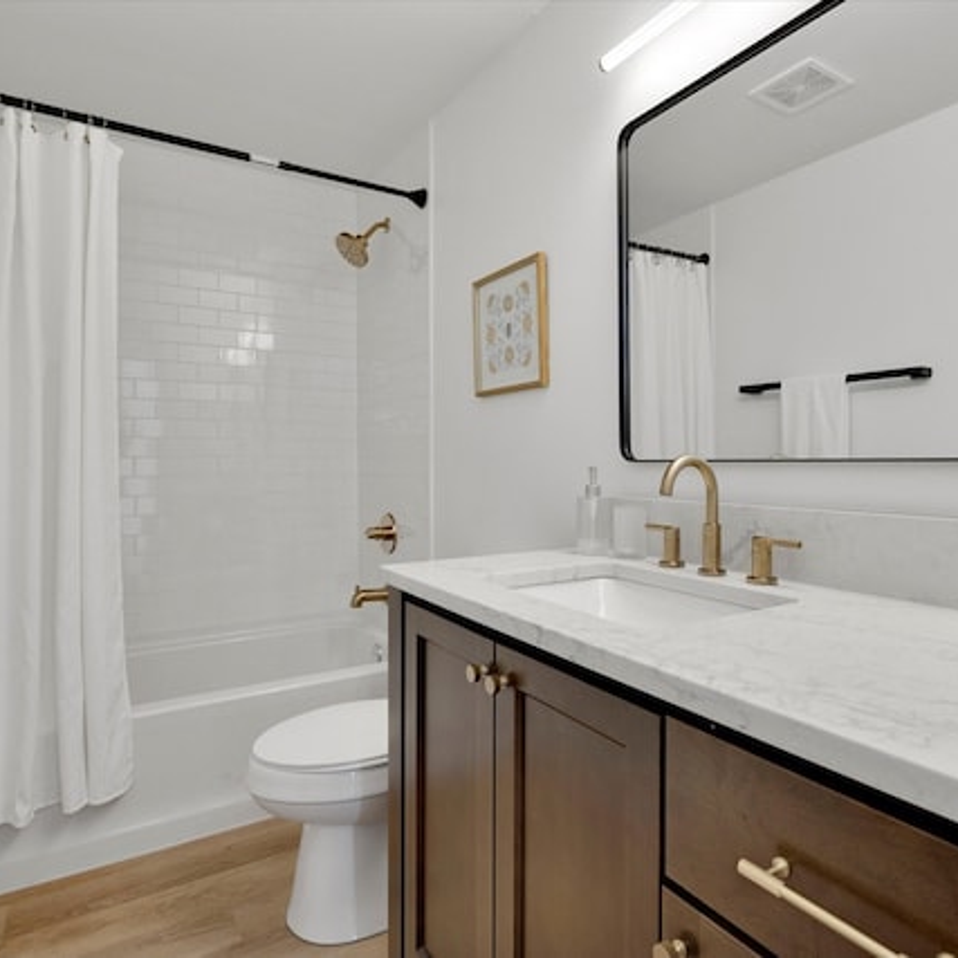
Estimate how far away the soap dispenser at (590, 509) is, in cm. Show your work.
Edges: (593, 465), (591, 553)
Physical size ≈ 20.7 cm
Apparent size = sqrt((593 - 591)^2 + (553 - 465)^2) = 88 px
Focal length ≈ 640 px
Distance from the camera = focal length * physical size / apparent size = 640 * 20.7 / 88 = 150.5 cm
